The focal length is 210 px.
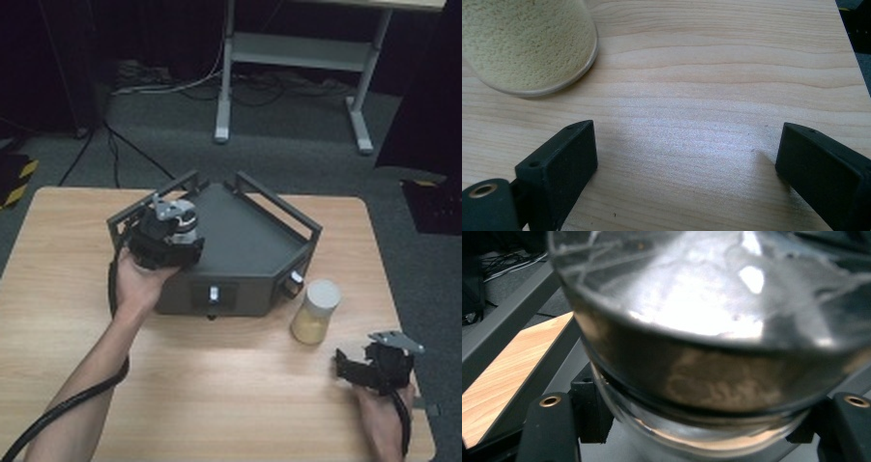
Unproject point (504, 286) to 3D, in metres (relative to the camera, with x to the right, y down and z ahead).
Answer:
(-1.274, -0.475, 1.626)

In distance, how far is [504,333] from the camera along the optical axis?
0.12 metres

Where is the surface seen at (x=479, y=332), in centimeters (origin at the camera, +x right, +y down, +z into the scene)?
(-10.4, -0.8, 11.5)

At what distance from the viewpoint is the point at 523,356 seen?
325 millimetres

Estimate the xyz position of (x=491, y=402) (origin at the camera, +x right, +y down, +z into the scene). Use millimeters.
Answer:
(-232, 74, 275)

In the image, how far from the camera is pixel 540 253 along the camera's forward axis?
6.320 feet

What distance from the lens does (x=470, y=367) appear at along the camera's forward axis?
10.9 cm

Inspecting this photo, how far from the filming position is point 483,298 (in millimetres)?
1453

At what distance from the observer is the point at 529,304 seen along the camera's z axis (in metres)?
0.13

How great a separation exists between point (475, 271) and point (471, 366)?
6.888 feet

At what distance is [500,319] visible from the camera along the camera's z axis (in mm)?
119

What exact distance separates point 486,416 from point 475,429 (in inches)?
0.68

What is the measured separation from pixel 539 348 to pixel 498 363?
5.9 cm

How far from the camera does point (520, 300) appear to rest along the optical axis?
0.419 ft

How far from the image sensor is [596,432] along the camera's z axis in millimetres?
75

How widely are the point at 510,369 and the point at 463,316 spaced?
4.949 feet

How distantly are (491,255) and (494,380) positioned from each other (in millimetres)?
2277
